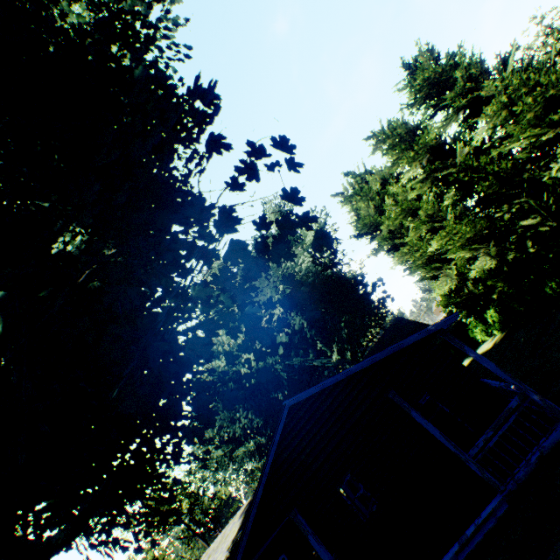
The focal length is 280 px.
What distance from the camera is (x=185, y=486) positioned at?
42031 millimetres

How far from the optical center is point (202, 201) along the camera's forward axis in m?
4.67

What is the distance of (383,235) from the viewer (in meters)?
26.0

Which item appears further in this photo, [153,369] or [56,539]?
[153,369]

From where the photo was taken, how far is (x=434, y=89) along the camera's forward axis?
13.1 m

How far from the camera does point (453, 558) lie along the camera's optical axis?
23.6ft

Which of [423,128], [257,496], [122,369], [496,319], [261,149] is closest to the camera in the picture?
[261,149]

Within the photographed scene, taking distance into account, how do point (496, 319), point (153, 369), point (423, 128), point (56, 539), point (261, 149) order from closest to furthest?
point (56, 539), point (153, 369), point (261, 149), point (423, 128), point (496, 319)

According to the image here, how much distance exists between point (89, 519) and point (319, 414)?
296 inches

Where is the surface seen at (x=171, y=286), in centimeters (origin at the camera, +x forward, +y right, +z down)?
(437, -169, 10)

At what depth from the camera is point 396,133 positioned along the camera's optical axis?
658 inches

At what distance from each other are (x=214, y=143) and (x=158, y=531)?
5391cm

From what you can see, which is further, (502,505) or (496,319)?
(496,319)

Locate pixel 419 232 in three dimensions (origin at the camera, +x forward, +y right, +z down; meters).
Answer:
(21.36, 10.65, -3.64)

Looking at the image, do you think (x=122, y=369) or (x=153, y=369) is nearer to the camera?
(x=153, y=369)

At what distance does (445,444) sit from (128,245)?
9481 millimetres

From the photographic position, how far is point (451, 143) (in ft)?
50.9

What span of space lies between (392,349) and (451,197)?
40.8ft

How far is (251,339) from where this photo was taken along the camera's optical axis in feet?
91.5

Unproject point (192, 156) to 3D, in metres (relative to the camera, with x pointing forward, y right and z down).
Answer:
(5.36, -1.68, -2.37)

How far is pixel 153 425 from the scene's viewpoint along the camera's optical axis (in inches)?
289

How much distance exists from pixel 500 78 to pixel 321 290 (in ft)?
51.7

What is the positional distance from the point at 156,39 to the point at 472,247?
20337 millimetres
